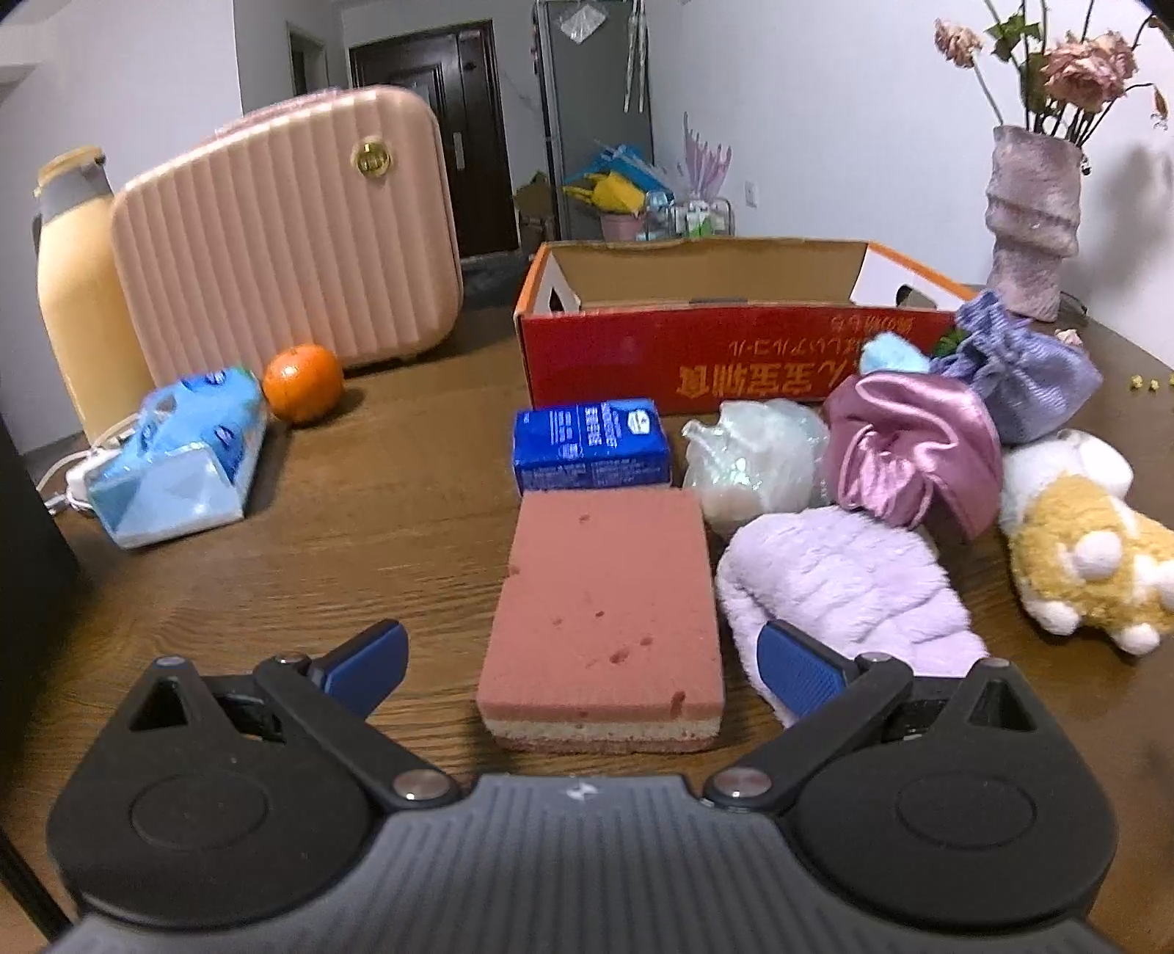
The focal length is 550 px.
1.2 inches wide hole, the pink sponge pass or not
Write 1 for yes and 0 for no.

0

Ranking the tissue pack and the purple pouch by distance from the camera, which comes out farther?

The tissue pack

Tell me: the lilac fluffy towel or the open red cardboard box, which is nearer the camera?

The lilac fluffy towel

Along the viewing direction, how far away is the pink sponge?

Approx. 6.4 inches

